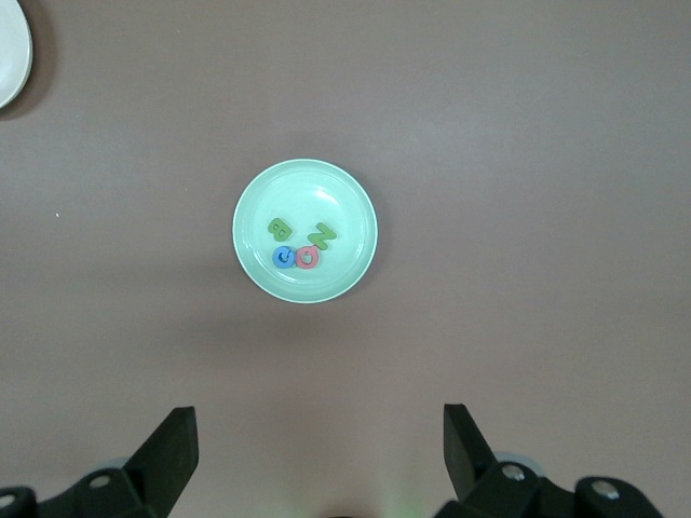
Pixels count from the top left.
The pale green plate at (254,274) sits 44.0 centimeters from the gripper's fingertips.
